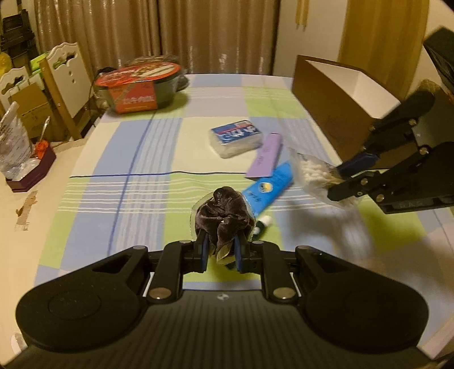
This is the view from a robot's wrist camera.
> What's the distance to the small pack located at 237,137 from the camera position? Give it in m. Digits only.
0.350
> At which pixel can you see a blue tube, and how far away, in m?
269,188, 0.296 m
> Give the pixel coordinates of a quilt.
Not in the image.
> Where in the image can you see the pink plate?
No pink plate in view.
